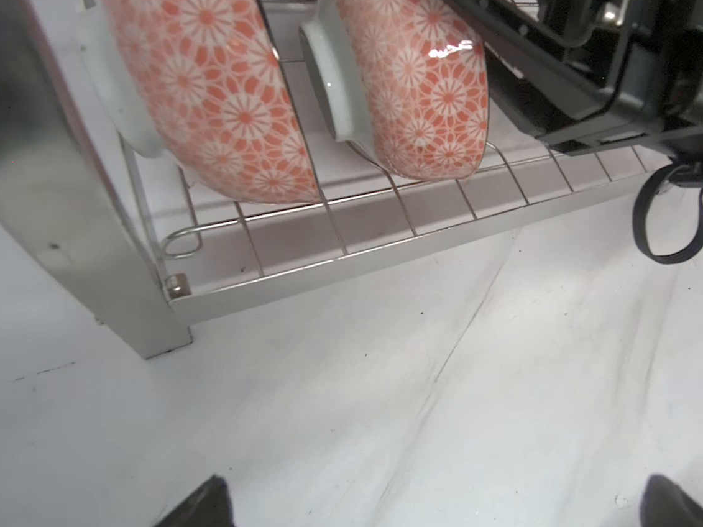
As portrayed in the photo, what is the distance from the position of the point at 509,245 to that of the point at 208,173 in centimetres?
19.2

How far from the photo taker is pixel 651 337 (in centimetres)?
26.5

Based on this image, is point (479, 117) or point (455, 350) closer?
point (479, 117)

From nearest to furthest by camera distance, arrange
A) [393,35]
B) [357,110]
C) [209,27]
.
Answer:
[209,27] → [393,35] → [357,110]

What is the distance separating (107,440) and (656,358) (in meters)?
0.320

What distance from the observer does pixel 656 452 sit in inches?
9.26

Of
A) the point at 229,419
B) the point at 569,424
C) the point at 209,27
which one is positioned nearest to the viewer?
the point at 209,27

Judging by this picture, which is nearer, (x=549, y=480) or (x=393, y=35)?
(x=393, y=35)

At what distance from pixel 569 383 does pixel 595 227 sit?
12.0cm

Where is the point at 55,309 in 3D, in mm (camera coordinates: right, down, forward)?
(-126, 19, 216)

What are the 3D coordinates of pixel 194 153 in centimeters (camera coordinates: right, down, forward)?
(-4.9, -3.4, 15.3)

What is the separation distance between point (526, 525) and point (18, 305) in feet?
0.849

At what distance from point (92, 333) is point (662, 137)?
0.243m

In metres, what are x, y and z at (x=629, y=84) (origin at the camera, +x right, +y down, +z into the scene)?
(0.084, -0.051, 0.113)

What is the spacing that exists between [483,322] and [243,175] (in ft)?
0.527

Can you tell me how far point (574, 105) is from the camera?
4.93 inches

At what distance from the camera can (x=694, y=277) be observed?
11.51 inches

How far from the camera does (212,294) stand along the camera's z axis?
6.39 inches

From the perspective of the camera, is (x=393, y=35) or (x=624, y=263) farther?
(x=624, y=263)

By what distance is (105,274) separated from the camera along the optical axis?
0.438ft

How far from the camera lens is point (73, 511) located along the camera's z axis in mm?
190

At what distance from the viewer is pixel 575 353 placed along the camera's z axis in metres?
0.250

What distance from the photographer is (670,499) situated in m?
0.073
